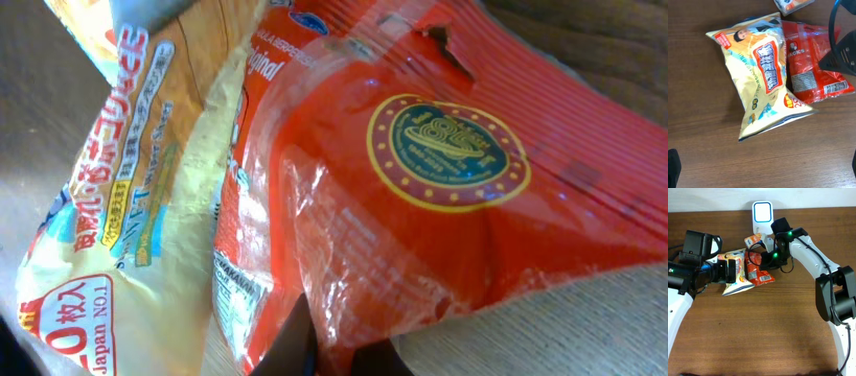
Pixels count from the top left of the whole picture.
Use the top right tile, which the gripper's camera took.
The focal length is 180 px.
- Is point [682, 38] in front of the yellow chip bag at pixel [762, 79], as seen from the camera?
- Nope.
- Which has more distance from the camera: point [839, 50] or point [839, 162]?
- Point [839, 162].
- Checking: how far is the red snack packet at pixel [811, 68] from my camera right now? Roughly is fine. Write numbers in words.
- Thirty centimetres.
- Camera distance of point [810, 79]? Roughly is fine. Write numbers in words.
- Thirty centimetres.
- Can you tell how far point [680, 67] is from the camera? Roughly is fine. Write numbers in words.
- Thirty-three centimetres.
